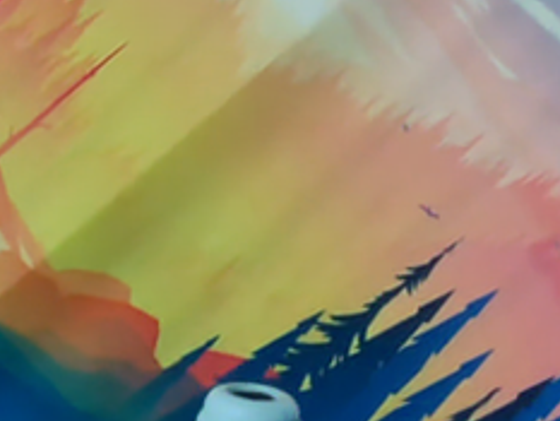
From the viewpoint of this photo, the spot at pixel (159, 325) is 17.5 in away.
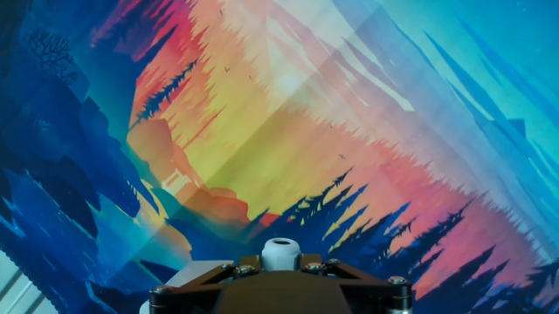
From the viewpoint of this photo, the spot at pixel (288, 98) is 16.9 in away.
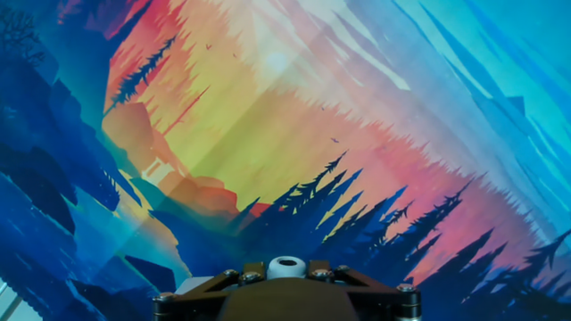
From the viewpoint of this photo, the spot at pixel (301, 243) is 16.9 in away.
